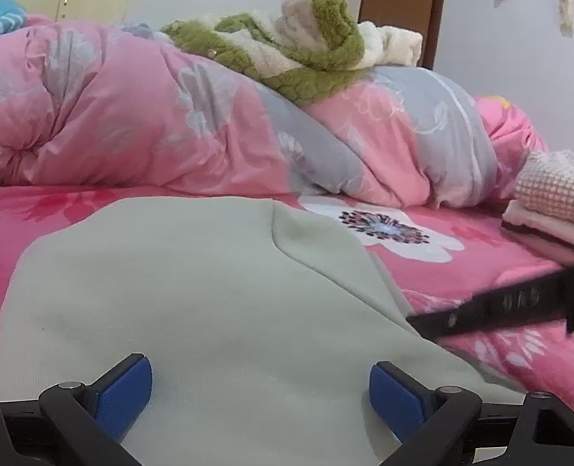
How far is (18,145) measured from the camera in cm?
41.5

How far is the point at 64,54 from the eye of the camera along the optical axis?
0.434 meters

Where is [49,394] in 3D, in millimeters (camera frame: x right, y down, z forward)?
(-57, 38, 84)

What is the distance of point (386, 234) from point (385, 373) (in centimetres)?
45.4

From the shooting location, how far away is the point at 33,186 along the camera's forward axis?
443 mm

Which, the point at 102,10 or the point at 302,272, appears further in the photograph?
the point at 102,10

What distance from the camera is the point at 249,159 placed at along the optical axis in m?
0.561

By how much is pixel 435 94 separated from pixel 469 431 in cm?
71.8

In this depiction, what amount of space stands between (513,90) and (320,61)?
156.5cm

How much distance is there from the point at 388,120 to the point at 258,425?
1.911 feet

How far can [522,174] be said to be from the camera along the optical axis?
69.9 cm

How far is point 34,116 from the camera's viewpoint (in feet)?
1.362

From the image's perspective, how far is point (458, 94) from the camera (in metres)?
0.726

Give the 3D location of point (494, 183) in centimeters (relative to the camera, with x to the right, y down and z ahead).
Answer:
(44.9, -11.4, 82.5)

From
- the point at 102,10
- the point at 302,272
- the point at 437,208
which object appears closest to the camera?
the point at 302,272

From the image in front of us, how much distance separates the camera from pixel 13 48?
0.410 meters

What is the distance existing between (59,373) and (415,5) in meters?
2.663

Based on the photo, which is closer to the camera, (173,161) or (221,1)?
(173,161)

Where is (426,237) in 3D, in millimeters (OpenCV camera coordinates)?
(203, 4, 587)

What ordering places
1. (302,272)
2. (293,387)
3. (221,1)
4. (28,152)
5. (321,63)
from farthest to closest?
(221,1) > (321,63) > (28,152) > (302,272) > (293,387)

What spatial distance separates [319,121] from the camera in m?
0.610

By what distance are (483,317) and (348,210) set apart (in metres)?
0.459

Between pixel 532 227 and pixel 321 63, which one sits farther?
pixel 532 227
